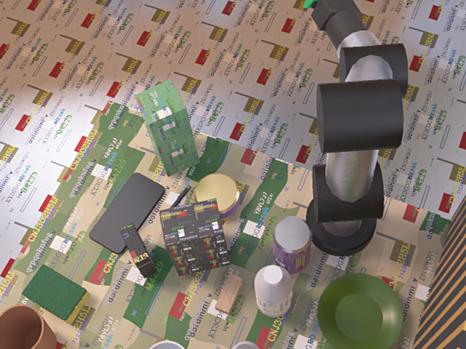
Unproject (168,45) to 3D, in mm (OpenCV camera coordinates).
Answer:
(-240, -482, 2475)

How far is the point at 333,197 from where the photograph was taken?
1055 millimetres

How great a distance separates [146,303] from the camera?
47.02 inches

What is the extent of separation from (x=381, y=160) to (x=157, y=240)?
1166 mm

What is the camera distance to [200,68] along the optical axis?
241.9 centimetres

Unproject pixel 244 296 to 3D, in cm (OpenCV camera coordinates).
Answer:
(2.0, 21.8, 118.8)

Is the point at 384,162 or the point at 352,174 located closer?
the point at 352,174

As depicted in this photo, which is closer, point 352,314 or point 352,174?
point 352,174

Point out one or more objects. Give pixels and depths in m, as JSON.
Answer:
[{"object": "can", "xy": [220, 190], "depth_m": 1.243}, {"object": "phone", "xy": [127, 211], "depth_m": 1.266}]

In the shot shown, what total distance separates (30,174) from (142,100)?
126.7 cm

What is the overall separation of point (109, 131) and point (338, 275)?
1.783 ft

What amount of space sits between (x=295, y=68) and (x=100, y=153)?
1.214 metres

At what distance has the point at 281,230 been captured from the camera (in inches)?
43.60

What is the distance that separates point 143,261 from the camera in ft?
3.752

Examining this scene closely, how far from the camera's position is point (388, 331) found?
113.3 cm

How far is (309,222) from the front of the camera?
1204 mm

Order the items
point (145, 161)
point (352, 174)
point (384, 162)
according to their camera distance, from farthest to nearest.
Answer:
point (384, 162)
point (145, 161)
point (352, 174)

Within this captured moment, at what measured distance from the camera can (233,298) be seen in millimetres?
1167
